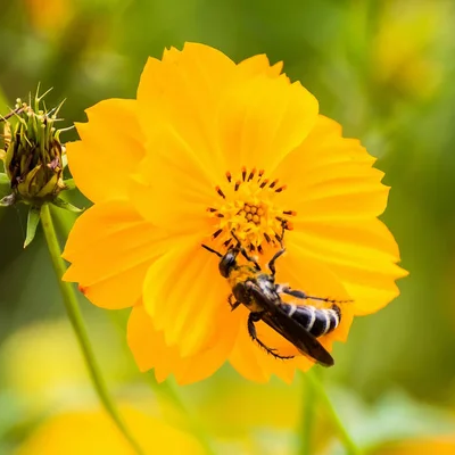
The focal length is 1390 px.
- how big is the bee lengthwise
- approx. 2.7 centimetres
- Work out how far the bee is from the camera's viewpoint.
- approx. 21.6 centimetres
